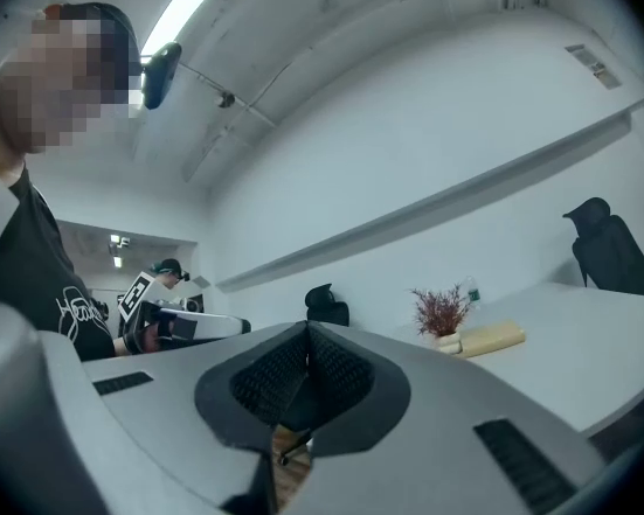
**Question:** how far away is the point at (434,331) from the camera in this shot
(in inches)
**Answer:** 24.1 in

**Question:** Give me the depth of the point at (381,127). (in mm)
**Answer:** 1096 mm

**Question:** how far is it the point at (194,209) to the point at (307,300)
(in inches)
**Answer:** 91.8 in

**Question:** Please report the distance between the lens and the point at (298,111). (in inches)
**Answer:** 61.3 in

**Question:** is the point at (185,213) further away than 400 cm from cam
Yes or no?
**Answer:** No

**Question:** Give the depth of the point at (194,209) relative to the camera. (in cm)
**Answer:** 230.9 cm

